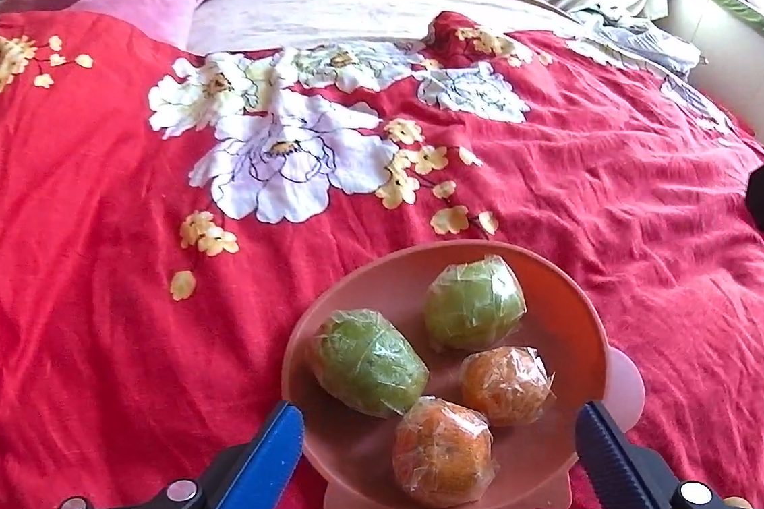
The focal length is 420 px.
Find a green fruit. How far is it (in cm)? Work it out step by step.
Position in the image: (363, 363)
Edge pixels: (334, 396), (399, 332)
Size in the image = √((399 − 334)² + (396 − 332)²) = 91 px
Actual size ≈ 3.8 cm
Depth = focal length × actual size / size in the image = 420 × 3.8 / 91 = 17.5 cm
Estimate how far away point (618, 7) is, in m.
1.277
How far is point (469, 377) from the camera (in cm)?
17.9
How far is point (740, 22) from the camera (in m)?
1.039
